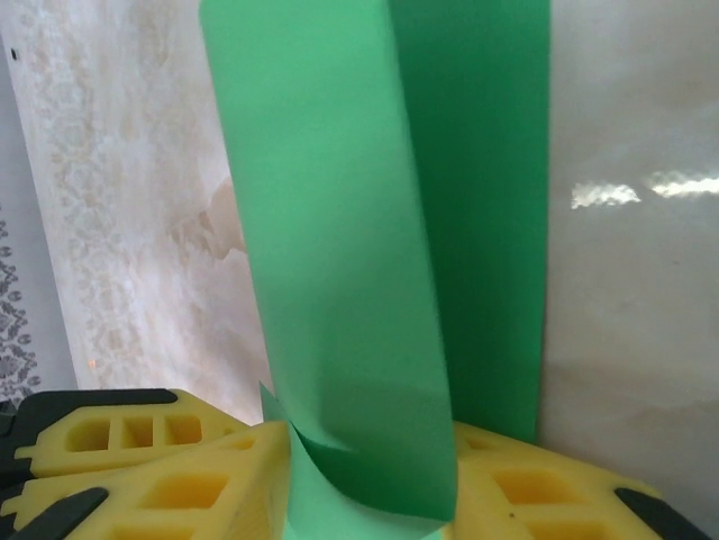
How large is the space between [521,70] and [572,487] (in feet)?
0.21

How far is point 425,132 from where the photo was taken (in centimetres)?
8.1

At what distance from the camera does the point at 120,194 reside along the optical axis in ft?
0.85

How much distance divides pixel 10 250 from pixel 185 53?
54.3 centimetres

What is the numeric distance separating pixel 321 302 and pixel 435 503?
0.04 metres

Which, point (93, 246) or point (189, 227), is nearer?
point (189, 227)

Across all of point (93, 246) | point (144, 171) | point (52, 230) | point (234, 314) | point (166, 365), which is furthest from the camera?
point (52, 230)

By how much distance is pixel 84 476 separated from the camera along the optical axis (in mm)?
106

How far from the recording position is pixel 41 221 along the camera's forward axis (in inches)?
21.90

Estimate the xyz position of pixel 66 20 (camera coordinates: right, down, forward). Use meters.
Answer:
(-0.188, -0.163, 0.280)

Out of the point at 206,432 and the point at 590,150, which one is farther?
the point at 206,432

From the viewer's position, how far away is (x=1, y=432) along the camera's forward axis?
10.9 cm

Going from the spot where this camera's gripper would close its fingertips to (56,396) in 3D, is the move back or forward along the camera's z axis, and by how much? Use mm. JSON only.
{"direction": "forward", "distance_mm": 33}

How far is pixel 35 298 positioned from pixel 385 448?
0.65 meters

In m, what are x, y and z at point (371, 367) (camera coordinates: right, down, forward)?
(0.002, 0.017, 0.082)

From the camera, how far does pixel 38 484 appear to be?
10.1 cm

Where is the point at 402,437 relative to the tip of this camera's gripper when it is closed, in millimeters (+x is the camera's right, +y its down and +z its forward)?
(7, -6, -13)

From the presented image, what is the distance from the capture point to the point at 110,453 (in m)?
0.11

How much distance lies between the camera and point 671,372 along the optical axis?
0.213 feet

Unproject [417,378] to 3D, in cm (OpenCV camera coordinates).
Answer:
(1.0, 1.8, 7.6)

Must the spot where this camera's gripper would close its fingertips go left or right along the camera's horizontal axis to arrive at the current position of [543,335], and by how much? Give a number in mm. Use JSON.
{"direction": "right", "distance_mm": 32}

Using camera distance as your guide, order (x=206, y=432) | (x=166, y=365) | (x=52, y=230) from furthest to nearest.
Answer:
(x=52, y=230) → (x=166, y=365) → (x=206, y=432)

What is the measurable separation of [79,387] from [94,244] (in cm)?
30.8

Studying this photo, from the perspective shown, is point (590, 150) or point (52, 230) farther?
point (52, 230)

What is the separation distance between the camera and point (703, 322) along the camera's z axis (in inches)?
2.40

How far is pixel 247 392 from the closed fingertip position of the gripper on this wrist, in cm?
9.5

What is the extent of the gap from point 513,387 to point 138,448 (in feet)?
0.33
